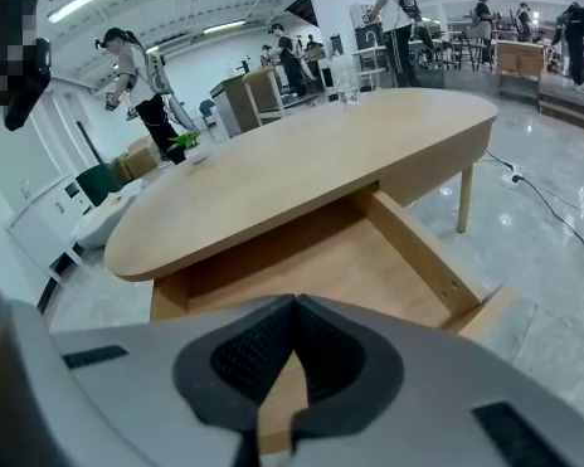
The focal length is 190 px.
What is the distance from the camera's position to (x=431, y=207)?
0.705 m

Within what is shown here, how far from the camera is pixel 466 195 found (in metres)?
0.487

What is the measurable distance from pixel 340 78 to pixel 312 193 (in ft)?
1.637

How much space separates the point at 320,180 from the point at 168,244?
0.701 feet

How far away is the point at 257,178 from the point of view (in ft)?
0.937

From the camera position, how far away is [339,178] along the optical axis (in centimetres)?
22.0

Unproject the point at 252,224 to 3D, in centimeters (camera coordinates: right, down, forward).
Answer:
(-4.3, -0.9, 20.6)

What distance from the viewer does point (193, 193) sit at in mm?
323

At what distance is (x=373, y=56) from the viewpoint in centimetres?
241.7

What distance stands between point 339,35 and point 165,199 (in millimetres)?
5082

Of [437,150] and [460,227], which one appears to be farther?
[460,227]

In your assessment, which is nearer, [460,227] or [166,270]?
[166,270]

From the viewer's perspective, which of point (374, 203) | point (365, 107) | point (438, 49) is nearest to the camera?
point (374, 203)

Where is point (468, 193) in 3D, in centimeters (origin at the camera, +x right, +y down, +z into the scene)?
(58.5, -11.0, 48.0)

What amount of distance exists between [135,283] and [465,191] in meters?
1.570

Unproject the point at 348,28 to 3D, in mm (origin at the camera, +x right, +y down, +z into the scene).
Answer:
(1167, -4189, 2472)

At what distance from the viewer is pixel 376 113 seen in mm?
369

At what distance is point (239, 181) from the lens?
295 millimetres

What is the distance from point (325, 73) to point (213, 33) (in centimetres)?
296.6

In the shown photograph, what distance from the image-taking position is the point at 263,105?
5.361ft

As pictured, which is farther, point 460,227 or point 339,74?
point 460,227

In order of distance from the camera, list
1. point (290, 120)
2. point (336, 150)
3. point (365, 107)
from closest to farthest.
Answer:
point (336, 150), point (365, 107), point (290, 120)

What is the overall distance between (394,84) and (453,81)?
1143 mm
